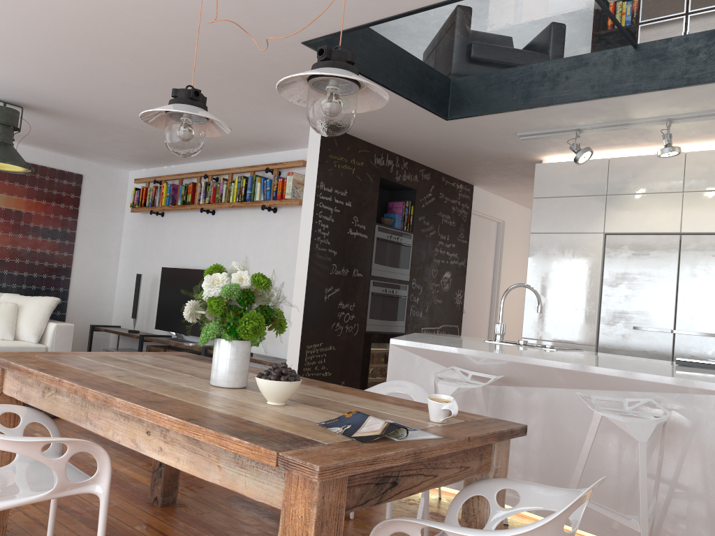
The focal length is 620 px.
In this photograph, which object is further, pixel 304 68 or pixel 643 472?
pixel 304 68

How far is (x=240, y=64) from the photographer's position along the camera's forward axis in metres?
3.93

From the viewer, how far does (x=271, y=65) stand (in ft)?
12.7

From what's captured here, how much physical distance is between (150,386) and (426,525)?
3.40ft

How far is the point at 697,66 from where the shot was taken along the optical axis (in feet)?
11.6

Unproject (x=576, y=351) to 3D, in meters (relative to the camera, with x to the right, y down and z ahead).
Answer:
(1.36, 0.52, 3.84)

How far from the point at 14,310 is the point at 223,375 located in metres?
4.77

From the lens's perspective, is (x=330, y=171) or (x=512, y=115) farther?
(x=330, y=171)

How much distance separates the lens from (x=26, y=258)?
7.13 m

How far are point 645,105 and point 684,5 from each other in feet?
2.52

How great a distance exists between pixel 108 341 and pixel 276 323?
21.1 ft

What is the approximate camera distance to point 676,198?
15.3 ft

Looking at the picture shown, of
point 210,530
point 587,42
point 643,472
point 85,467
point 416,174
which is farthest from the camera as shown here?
point 416,174

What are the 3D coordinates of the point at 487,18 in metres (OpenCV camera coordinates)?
(0.76, -1.47, 3.64)

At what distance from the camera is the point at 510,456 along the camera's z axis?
3.39 meters

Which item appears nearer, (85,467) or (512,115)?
(85,467)

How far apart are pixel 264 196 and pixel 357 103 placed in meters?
3.98

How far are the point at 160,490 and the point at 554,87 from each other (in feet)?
11.1

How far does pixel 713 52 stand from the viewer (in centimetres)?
349

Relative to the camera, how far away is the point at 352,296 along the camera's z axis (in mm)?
5420

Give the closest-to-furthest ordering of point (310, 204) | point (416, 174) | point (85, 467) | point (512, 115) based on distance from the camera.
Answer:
point (85, 467) → point (512, 115) → point (310, 204) → point (416, 174)

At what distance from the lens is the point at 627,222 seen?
4.89 m

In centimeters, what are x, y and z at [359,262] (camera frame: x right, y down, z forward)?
(2, -5, 548)
